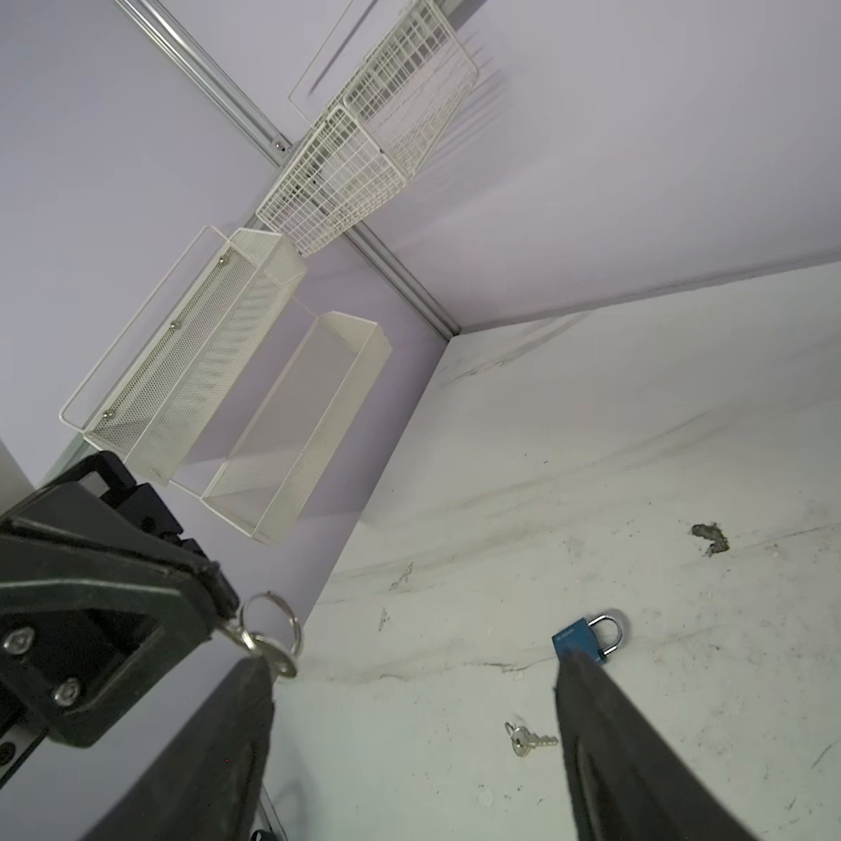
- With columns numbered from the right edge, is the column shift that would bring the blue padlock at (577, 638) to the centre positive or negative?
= positive
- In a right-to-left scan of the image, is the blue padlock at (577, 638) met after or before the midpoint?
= before
